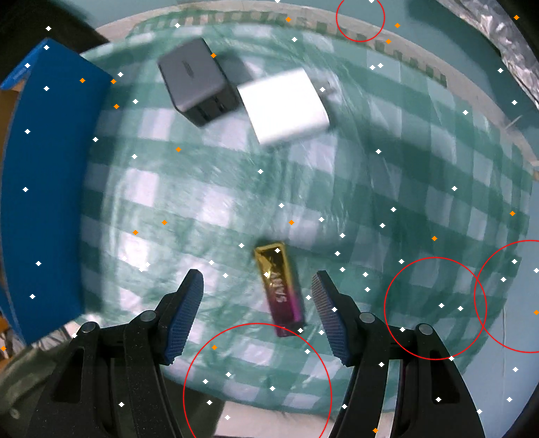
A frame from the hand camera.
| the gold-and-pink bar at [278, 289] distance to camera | 5.9 in |
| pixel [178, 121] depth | 6.1 in |
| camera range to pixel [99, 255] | 6.6 in |
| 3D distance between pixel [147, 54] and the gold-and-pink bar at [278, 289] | 10.2 in |
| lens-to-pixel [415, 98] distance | 5.4 in |
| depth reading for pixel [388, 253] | 6.0 in |
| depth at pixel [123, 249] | 6.5 in |
